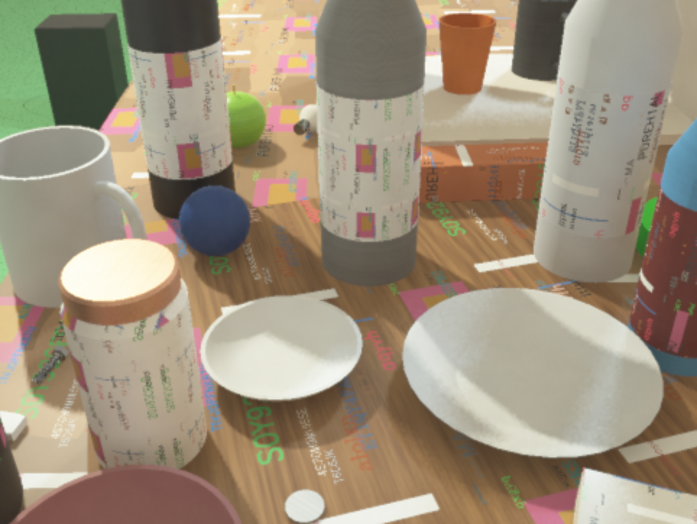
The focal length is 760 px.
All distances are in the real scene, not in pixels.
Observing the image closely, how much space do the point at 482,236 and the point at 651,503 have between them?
0.987 ft

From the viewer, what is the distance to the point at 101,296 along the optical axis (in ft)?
1.20

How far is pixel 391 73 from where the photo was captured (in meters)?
0.49

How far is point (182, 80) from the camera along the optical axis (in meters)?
0.60

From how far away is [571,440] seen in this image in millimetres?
436

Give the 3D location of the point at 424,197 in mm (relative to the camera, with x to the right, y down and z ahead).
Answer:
(69, -58, 691)

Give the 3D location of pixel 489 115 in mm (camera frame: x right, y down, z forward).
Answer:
(155, -161, 837)

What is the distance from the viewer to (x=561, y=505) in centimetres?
41.5

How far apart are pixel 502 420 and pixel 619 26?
0.26 metres

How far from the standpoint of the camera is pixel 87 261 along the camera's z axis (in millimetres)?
390

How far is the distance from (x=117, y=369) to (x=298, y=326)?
0.17 m

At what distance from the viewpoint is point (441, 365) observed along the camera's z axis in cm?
49.6

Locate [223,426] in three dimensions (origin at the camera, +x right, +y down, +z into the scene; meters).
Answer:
(-0.076, 0.099, 0.464)

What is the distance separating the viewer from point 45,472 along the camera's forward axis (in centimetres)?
43.5

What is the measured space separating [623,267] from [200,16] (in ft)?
1.24

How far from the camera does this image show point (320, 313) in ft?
1.75
